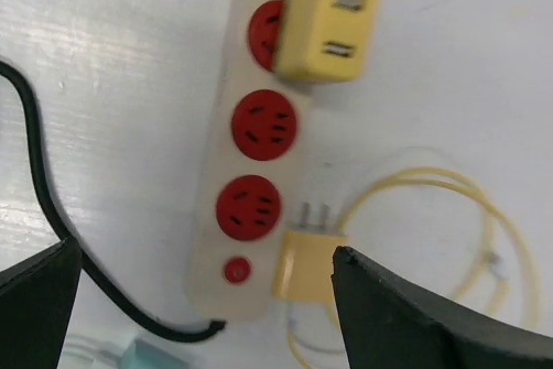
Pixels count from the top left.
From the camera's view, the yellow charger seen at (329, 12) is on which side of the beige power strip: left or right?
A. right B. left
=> A
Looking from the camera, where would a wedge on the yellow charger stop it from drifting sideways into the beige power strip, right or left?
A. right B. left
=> B
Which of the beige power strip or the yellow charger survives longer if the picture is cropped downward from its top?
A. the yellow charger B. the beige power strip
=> B
